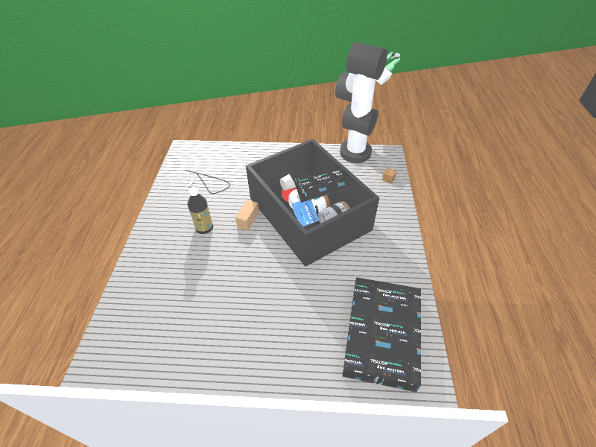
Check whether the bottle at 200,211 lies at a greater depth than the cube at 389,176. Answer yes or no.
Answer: no
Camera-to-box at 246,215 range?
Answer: I'd estimate 137 cm.
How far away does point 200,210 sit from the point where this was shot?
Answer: About 130 cm from the camera.
